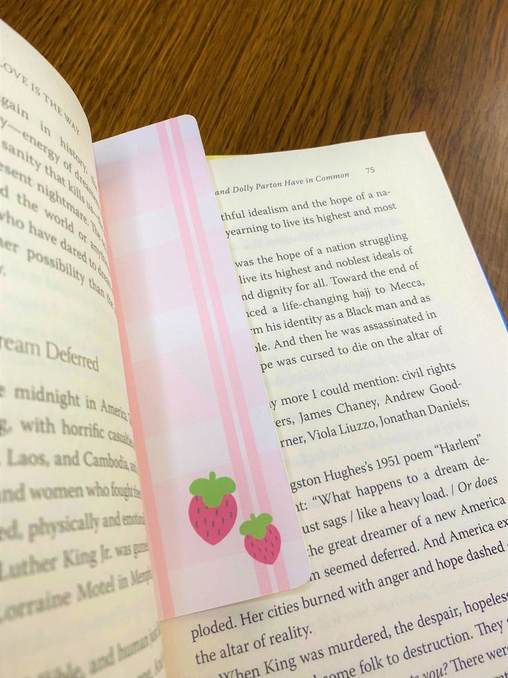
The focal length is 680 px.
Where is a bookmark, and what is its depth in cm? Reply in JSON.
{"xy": [194, 382], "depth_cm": 20.3}
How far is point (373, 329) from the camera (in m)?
0.217
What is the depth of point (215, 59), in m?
0.261
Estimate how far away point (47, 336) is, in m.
0.169
